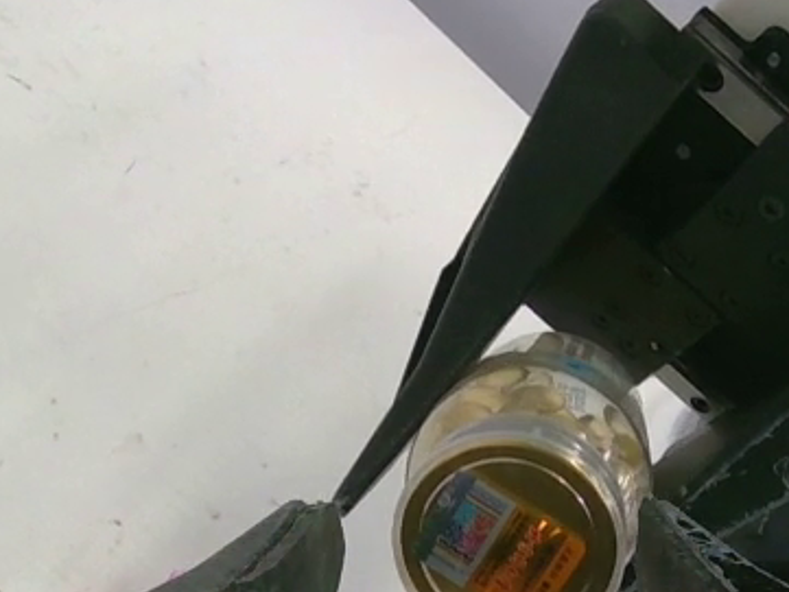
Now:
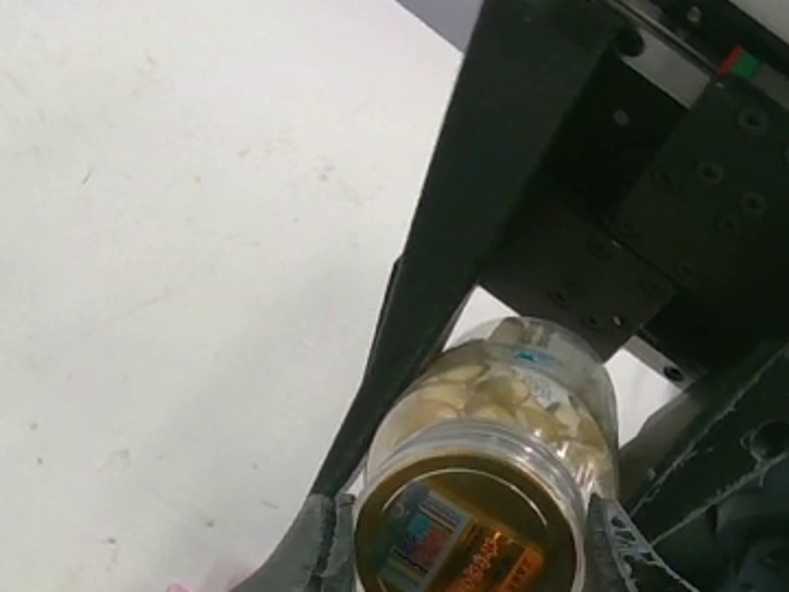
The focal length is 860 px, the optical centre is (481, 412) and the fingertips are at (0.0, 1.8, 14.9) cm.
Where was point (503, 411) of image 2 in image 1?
[545, 415]
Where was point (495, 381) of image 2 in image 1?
[530, 389]
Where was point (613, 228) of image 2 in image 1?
[665, 255]
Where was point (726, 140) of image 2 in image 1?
out of view
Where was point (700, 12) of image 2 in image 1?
[779, 57]
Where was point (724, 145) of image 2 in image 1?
[788, 184]
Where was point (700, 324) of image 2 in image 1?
[736, 356]
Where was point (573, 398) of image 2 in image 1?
[612, 411]
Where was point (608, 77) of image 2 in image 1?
[682, 110]
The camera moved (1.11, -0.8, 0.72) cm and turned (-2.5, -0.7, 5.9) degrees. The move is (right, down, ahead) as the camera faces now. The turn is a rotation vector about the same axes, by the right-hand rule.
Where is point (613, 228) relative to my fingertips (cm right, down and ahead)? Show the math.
Same point in image 1: (665, 255)
Lens distortion: small
Corrected for the turn = (665, 255) rotated by (2.5, 0.7, -5.9) degrees = (659, 197)
Parallax in x = 659 − 613 = 46 px
Pixels from centre = 659 − 481 = 178 px
Depth = (focal length × move right − pixels from centre × move ahead) ÷ parallax = (860 × 1.11 − 178 × 0.72) ÷ 46 = (954.6 − 128.16) ÷ 46 = 826.44 ÷ 46 = 18.0 cm
Right of the camera = (x − centre x) × depth ÷ focal length = (613 − 481) × 18.0 ÷ 860 = 2.8 cm
Down from the camera = (y − centre y) × depth ÷ focal length = (228 − 412) × 18.0 ÷ 860 = -3.9 cm
Offset = (right, down, depth) − fingertips = (2.8, -3.9, 18.0) − (0.0, 1.8, 14.9) = (2.8, -5.7, 3.1) cm
Would the fingertips close on that exact spot? no
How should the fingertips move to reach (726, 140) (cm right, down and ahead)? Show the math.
Same point in image 1: out of view, so can't triangulate
Depth ≈ 15.0 cm
Right of the camera = (x − centre x) × depth ÷ focal length = (726 − 481) × 15.0 ÷ 860 = 4.3 cm
Down from the camera = (y − centre y) × depth ÷ focal length = (140 − 412) × 15.0 ÷ 860 = -4.7 cm
Offset = (right, down, depth) − fingertips = (4.3, -4.7, 15.0) − (0.0, 1.8, 14.9) = (4.3, -6.5, 0.1) cm
Would the fingertips close on that exact spot? no
